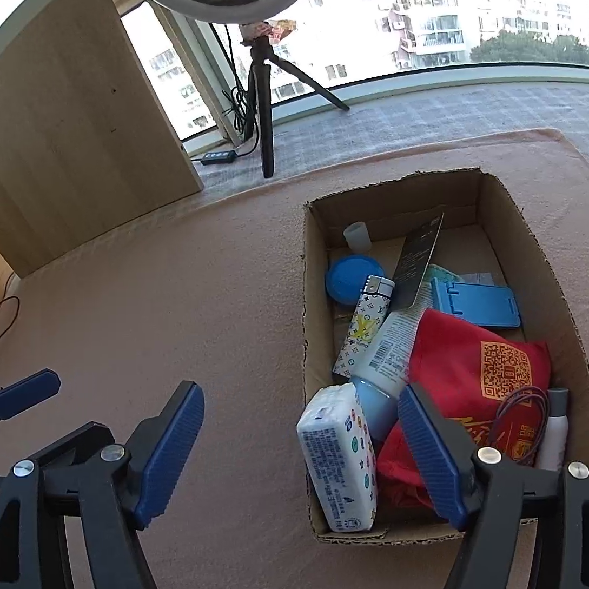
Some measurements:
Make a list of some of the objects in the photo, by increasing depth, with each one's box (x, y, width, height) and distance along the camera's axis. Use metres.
1. white bottle: [535, 388, 34, 83]; 0.143 m
2. white tissue pack: [296, 383, 81, 149]; 0.145 m
3. red fabric pouch: [377, 309, 174, 198]; 0.169 m
4. white bottle: [350, 282, 82, 166]; 0.208 m
5. blue plastic case: [431, 279, 89, 49]; 0.222 m
6. patterned lighter: [333, 275, 61, 103]; 0.245 m
7. black card: [390, 213, 52, 99]; 0.259 m
8. blue round lid: [326, 254, 58, 52]; 0.271 m
9. white plastic cap: [343, 221, 29, 32]; 0.288 m
10. black tripod: [242, 35, 107, 143]; 0.375 m

